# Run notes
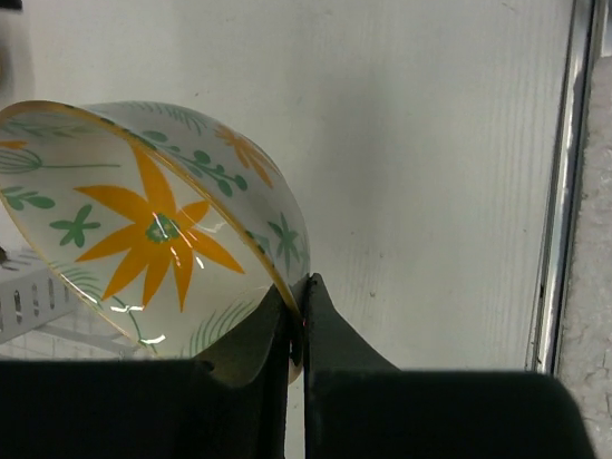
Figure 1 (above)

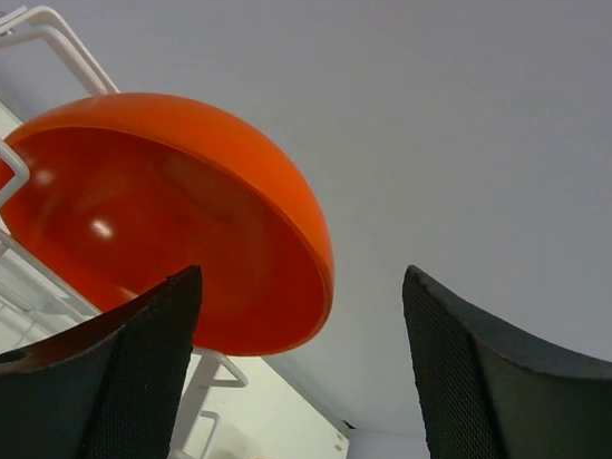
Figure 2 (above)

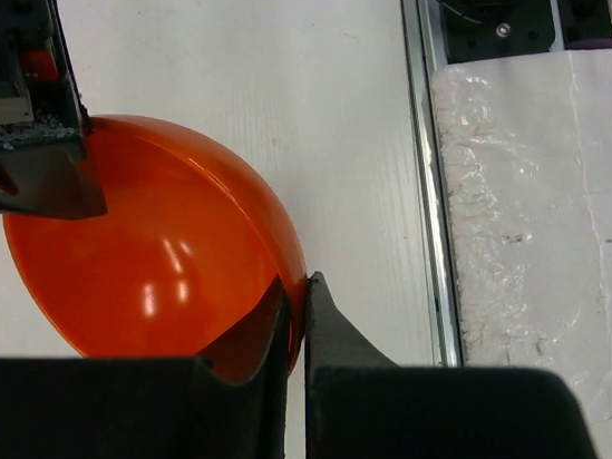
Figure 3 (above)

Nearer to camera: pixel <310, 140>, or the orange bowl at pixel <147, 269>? The orange bowl at pixel <147, 269>.
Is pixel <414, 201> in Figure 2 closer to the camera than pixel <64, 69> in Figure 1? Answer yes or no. Yes.
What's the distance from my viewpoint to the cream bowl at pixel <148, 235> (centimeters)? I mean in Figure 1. 18.5 centimetres.
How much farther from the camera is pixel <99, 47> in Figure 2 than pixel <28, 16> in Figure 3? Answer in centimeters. 22.5 centimetres.
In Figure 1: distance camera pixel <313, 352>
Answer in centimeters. 8.1 centimetres.
